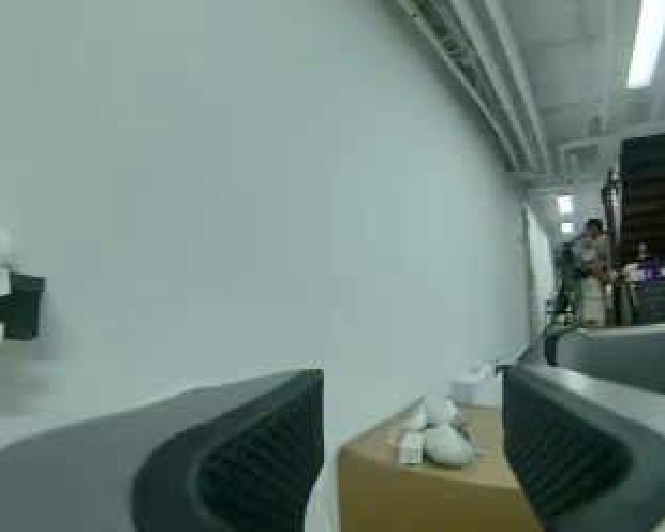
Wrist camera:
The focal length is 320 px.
Which one is less deep in the scene, pixel x=149, y=84 or pixel x=324, y=327?
pixel x=149, y=84

Which one is less deep in the scene, pixel x=621, y=357 or pixel x=222, y=243?
pixel x=621, y=357

Which one is less deep in the scene, pixel x=271, y=161 or pixel x=374, y=219?
pixel x=271, y=161

need distance pixel x=222, y=243 to pixel x=271, y=161
Give it in millimetres.
253 mm

Tell me the distance from the viewpoint to pixel x=434, y=335. Give it in millimetres.
1506 mm

how far apart pixel x=324, y=327 and pixel x=621, y=357
Give it in millimetres.
871 mm

For the log: distance between pixel x=374, y=219 and pixel x=149, y=84, in millimetres?
823 mm

